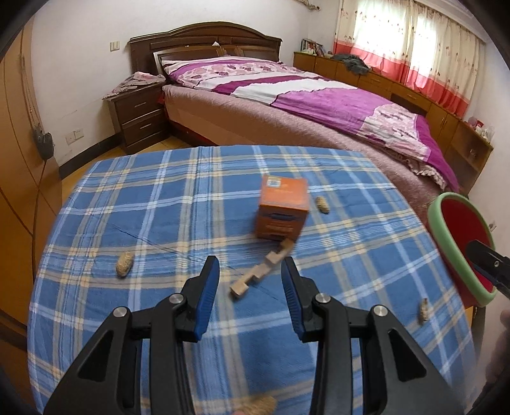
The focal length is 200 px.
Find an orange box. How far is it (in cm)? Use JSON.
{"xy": [282, 214], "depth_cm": 17.2}
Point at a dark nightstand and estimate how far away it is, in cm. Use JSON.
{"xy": [139, 117], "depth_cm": 119.5}
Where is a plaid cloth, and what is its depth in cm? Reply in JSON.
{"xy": [176, 208], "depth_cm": 21.9}
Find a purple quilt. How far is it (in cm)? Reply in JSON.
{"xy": [342, 107], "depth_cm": 73.0}
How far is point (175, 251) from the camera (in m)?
0.180
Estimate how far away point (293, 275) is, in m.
0.096
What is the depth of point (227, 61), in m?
1.495
